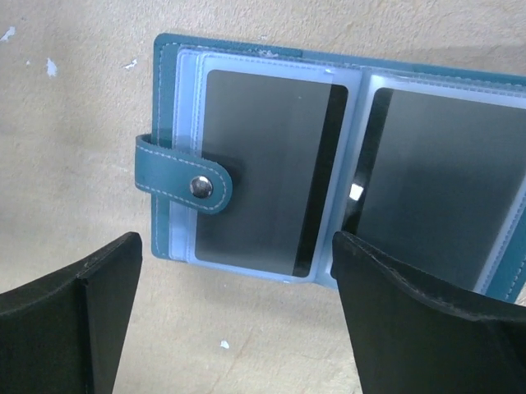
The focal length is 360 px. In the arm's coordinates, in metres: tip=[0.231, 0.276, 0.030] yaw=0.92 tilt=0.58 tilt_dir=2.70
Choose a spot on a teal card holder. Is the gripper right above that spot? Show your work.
Teal card holder: pixel (229, 217)
Going straight down, the gripper lands at: (238, 232)
Offset right in the picture ≈ -0.004 m
Offset up in the picture ≈ 0.007 m
Picture right, in the arm's axes = (cos(yaw), sin(yaw)) = (cos(0.92), sin(0.92)) = (0.606, 0.796)
Picture up, in the arm's axes = (-sin(yaw), cos(yaw)) = (-0.796, 0.606)
Move = offset right * picture right + offset up * picture up = -0.004 * (0.606, 0.796) + 0.007 * (-0.796, 0.606) = (-0.008, 0.001) m
Target = tip + move = (0.231, 0.276) + (-0.008, 0.001) = (0.223, 0.277) m
Length of the move = sqrt((-0.008)^2 + 0.001^2) = 0.008 m
Lined up (within 0.02 m)? 0.008 < 0.02, so yes
